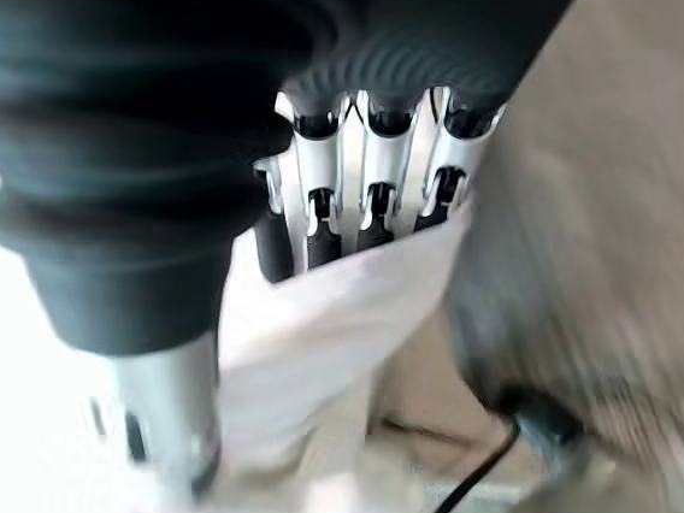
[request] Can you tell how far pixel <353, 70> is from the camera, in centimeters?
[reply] I'd estimate 7.4 cm.
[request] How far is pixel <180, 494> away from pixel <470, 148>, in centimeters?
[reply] Looks like 13.9 cm.
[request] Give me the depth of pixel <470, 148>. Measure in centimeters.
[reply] About 13.0 cm from the camera.
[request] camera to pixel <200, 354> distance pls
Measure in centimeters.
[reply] Somewhere near 8.0 cm.
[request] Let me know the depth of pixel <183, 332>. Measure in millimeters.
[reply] About 72 mm.
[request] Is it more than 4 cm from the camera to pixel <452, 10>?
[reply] yes
